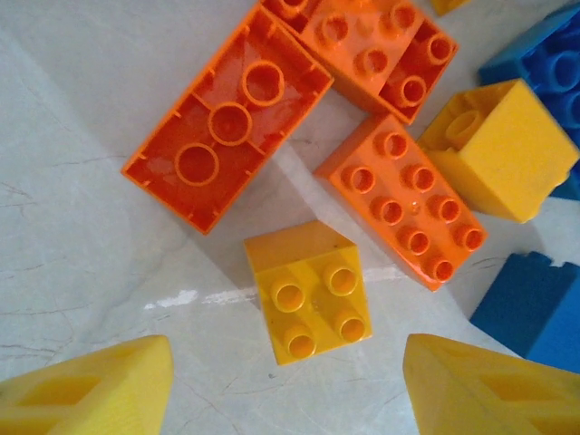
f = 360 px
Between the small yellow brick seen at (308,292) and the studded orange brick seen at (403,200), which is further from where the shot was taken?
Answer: The studded orange brick.
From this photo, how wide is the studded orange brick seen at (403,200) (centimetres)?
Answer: 3.1 cm.
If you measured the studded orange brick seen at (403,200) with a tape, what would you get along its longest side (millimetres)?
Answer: 65 mm.
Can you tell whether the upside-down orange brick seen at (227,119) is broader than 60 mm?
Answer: No.
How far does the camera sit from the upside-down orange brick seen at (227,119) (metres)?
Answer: 0.109 m.
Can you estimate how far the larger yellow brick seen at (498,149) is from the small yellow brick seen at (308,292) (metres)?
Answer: 0.078 m.
